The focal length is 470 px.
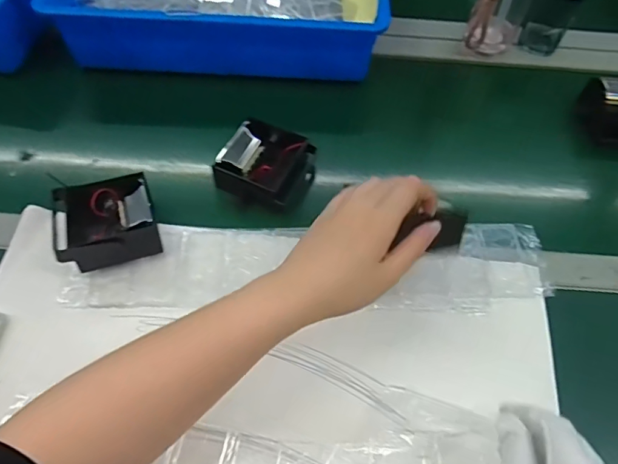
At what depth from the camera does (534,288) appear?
1.596ft

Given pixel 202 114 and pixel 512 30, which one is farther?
pixel 202 114

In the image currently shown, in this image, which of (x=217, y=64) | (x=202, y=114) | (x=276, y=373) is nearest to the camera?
(x=276, y=373)

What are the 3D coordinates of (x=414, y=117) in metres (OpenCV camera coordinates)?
(0.182, -0.197, 0.813)

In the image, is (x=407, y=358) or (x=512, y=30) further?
(x=512, y=30)

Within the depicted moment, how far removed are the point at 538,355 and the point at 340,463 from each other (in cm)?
21.5

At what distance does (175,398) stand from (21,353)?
0.227 meters

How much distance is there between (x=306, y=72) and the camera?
2.040 ft

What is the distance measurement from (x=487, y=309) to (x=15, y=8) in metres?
0.673

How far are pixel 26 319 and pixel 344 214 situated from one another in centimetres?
32.4

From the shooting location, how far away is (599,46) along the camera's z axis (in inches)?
28.98

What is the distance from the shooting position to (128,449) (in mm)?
300

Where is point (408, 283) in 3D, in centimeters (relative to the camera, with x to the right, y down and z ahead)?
(10.1, 5.2, 47.6)

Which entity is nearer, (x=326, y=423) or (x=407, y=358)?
(x=326, y=423)

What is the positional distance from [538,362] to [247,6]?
531mm

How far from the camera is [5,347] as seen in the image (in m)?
0.434

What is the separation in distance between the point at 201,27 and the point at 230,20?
0.118 ft

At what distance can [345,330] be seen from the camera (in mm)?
463

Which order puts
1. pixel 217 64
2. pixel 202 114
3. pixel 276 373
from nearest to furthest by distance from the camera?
pixel 276 373 < pixel 217 64 < pixel 202 114

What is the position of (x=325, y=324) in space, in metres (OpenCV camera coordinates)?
(0.017, 0.090, 0.461)

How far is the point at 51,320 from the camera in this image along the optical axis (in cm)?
44.8

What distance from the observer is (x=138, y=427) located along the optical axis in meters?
0.295

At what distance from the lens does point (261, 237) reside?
1.656 ft
